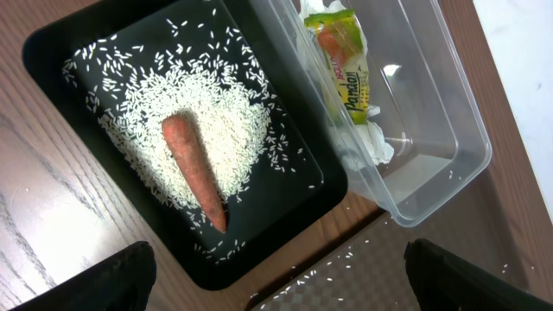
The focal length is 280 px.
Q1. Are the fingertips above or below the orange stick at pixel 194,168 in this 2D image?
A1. below

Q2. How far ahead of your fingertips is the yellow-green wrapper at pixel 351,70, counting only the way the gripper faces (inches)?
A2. 9.0

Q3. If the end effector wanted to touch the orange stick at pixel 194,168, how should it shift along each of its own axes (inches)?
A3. left: 3.1; down: 2.2; forward: 6.5

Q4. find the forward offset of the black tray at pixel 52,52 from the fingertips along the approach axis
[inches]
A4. 7.2

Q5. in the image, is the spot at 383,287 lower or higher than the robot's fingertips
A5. lower

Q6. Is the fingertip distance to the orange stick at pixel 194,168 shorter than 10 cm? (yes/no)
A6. no

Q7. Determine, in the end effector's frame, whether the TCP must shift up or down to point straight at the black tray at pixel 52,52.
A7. up

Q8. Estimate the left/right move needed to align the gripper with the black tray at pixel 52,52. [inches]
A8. left: 7.6

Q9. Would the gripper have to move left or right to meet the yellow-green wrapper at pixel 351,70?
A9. right

